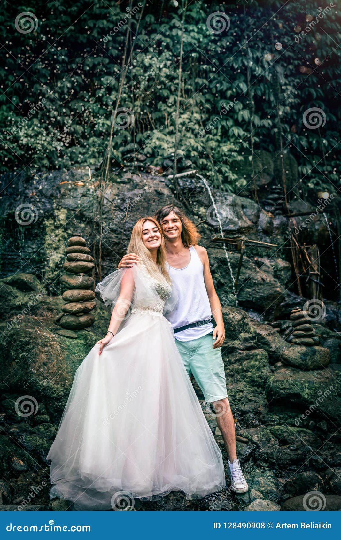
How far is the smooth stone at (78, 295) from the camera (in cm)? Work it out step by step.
Endpoints: (61, 296), (94, 293)
True size ≈ 40.0 cm
Size in the image = √((94 - 61)² + (296 - 293)²) = 33 px
Focal length ≈ 400 px
Depth = focal length · true size / size in the image = 400 · 40.0 / 33 = 484.8 cm
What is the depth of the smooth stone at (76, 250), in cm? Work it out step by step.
Endpoints: (65, 249), (90, 250)
True size ≈ 29.8 cm
Size in the image = √((90 - 65)² + (250 - 249)²) = 25 px
Depth = focal length · true size / size in the image = 400 · 29.8 / 25 = 476.8 cm
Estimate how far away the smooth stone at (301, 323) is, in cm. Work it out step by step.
Endpoints: (292, 323), (311, 323)
True size ≈ 25.6 cm
Size in the image = 311 - 292 = 19 px
Depth = focal length · true size / size in the image = 400 · 25.6 / 19 = 538.9 cm
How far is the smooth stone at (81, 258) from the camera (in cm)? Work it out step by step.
Endpoints: (66, 257), (93, 258)
True size ≈ 32.3 cm
Size in the image = √((93 - 66)² + (258 - 257)²) = 27 px
Depth = focal length · true size / size in the image = 400 · 32.3 / 27 = 478.5 cm
